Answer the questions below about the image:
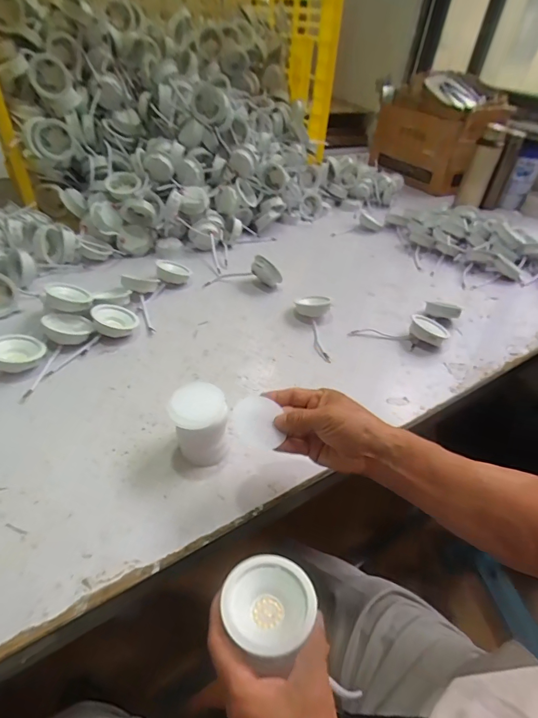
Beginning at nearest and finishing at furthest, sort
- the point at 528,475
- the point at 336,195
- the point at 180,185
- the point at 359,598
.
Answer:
the point at 528,475 < the point at 359,598 < the point at 180,185 < the point at 336,195

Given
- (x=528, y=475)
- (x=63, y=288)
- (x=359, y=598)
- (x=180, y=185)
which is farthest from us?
(x=180, y=185)

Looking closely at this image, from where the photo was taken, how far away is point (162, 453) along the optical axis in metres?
0.478

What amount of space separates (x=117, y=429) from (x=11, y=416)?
0.133 meters

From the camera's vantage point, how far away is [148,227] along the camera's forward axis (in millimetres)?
849

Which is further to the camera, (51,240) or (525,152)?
(525,152)

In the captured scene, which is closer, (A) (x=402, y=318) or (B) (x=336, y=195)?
(A) (x=402, y=318)

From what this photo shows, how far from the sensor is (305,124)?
118.3 centimetres

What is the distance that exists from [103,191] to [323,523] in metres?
1.058

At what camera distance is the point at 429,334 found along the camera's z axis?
2.171 feet

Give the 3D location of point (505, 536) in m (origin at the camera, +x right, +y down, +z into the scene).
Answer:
(0.208, 0.157, 0.349)

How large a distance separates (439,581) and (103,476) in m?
1.049

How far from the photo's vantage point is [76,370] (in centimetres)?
57.4

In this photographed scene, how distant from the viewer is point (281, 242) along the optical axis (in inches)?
39.11

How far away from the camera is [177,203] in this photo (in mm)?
825

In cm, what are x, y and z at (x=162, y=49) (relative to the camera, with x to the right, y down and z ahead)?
(-26.3, -76.4, 97.5)

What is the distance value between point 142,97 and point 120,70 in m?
0.065

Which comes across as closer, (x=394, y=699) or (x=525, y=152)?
(x=394, y=699)

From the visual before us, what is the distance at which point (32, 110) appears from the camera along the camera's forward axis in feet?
2.664

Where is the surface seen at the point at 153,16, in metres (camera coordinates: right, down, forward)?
(-0.325, -0.966, 1.116)

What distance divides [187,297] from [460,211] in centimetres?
78.9

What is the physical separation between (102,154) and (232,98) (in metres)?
0.365

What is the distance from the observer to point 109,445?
0.480 meters
